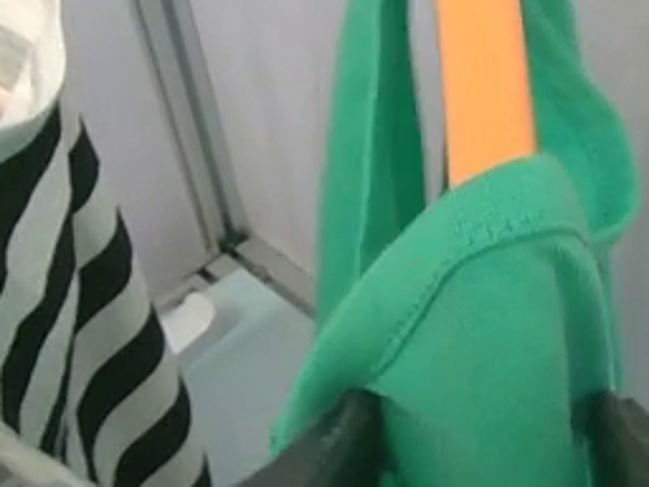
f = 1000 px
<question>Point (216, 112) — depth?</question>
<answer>783 mm</answer>
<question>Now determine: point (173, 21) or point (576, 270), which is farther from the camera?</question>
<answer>point (173, 21)</answer>
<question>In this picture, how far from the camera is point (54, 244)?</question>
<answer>349 mm</answer>
